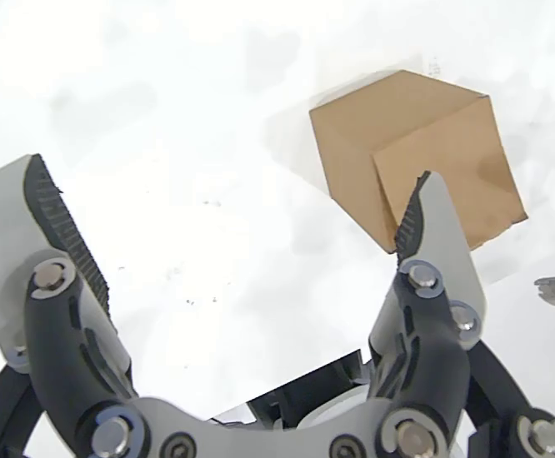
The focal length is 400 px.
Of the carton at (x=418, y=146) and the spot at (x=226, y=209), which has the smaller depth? The carton at (x=418, y=146).
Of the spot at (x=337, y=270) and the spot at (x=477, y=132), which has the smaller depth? The spot at (x=477, y=132).
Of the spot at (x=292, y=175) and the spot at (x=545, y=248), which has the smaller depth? The spot at (x=292, y=175).
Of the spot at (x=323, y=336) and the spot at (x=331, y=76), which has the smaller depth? The spot at (x=331, y=76).
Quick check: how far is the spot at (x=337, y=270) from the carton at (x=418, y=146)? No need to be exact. 0.18 m.
